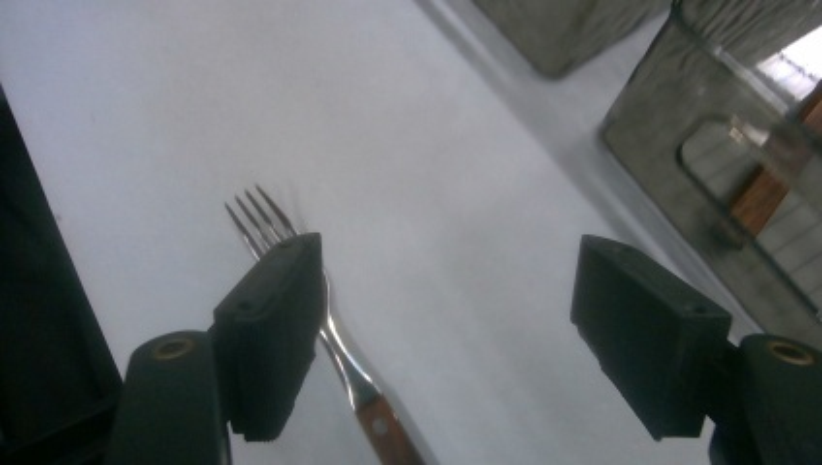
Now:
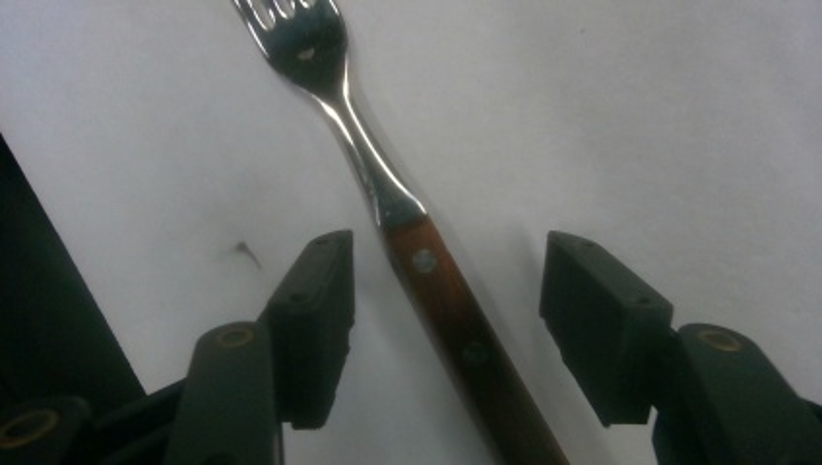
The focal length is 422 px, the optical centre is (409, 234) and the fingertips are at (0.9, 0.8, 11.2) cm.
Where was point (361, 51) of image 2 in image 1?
[337, 290]
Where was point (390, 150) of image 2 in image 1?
[356, 349]
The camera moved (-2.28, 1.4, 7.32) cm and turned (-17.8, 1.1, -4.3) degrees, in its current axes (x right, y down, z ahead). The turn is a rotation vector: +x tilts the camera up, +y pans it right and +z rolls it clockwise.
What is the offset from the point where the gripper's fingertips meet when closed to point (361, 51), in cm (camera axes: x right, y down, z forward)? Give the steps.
In image 1: (337, 290)
Lens distortion: small
With the camera's turn undone = (337, 290) rotated by (17.8, -1.1, 4.3) degrees = (329, 152)
Shift in y = 152 − 51 = 101 px
Pixels from centre = 152 − 234 = -82 px
Depth = (focal length × move down − pixels from centre × move ahead) ÷ shift = (422 × 1.4 − (-82) × 7.32) ÷ 101 = (590.8 − (-600.24)) ÷ 101 = 1191.04 ÷ 101 = 11.8 cm
Right of the camera = (x − centre x) × depth ÷ focal length = (361 − 409) × 11.8 ÷ 422 = -1.3 cm
Down from the camera = (y − centre y) × depth ÷ focal length = (51 − 234) × 11.8 ÷ 422 = -5.1 cm
From the fingertips = (right, down, depth) − fingertips = (-1.3, -5.1, 11.8) − (0.9, 0.8, 11.2) = (-2.2, -5.9, 0.6) cm
If I closed now, would that point be between the fingertips? no
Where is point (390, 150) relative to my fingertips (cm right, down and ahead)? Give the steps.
In image 1: (356, 349)
Lens distortion: small
With the camera's turn undone = (356, 349) rotated by (17.8, -1.1, 4.3) degrees = (346, 211)
Shift in y = 211 − 150 = 61 px
Pixels from centre = 211 − 234 = -23 px
Depth = (focal length × move down − pixels from centre × move ahead) ÷ shift = (422 × 1.4 − (-23) × 7.32) ÷ 61 = (590.8 − (-168.36)) ÷ 61 = 759.16 ÷ 61 = 12.4 cm
Right of the camera = (x − centre x) × depth ÷ focal length = (390 − 409) × 12.4 ÷ 422 = -0.6 cm
Down from the camera = (y − centre y) × depth ÷ focal length = (150 − 234) × 12.4 ÷ 422 = -2.5 cm
From the fingertips = (right, down, depth) − fingertips = (-0.6, -2.5, 12.4) − (0.9, 0.8, 11.2) = (-1.5, -3.3, 1.2) cm
If I closed now, would that point be between the fingertips? no
